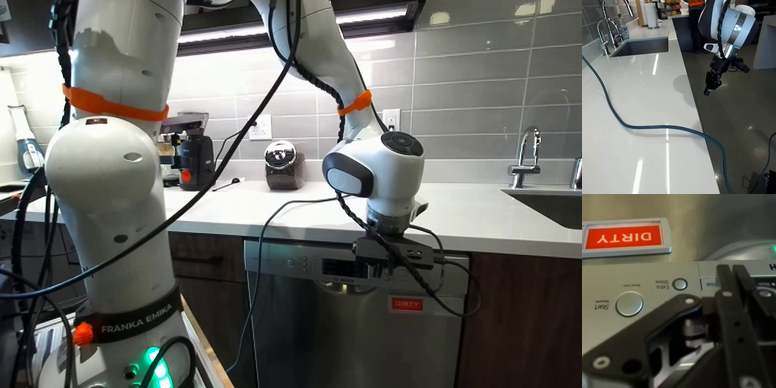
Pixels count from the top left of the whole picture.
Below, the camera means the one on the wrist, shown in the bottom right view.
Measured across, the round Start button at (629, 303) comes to 2.1 centimeters.
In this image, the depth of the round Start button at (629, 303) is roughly 20.7 centimeters.
